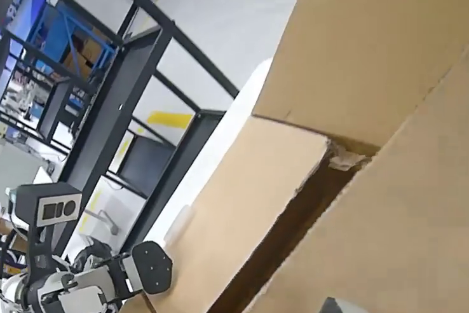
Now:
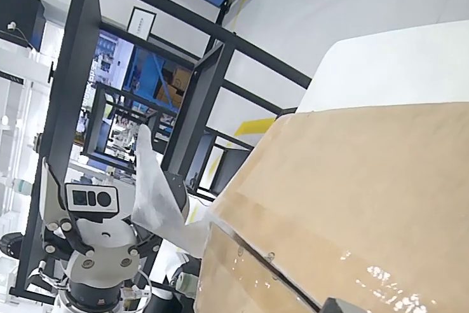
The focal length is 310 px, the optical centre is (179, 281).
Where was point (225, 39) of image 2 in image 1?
[164, 25]
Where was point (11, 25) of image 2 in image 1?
out of view
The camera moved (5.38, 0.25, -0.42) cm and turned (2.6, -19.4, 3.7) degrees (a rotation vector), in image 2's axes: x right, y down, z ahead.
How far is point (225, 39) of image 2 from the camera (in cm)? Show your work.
Same point in image 1: (164, 25)
Lens distortion: too large to triangulate
Depth by eye ≈ 66.8 cm
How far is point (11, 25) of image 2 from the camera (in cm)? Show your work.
Same point in image 1: out of view, so can't triangulate
Depth by eye ≈ 277.9 cm
